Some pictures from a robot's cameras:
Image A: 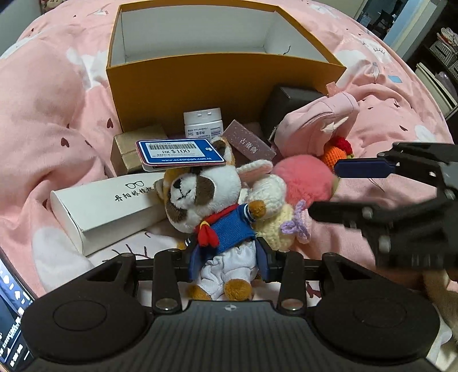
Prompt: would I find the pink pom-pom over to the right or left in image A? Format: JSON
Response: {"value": "right"}

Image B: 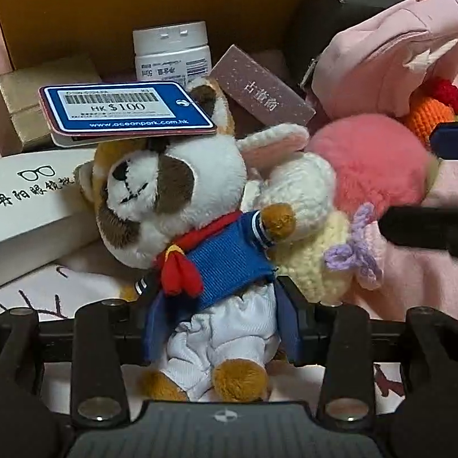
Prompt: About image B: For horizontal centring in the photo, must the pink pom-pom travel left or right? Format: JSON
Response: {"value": "left"}

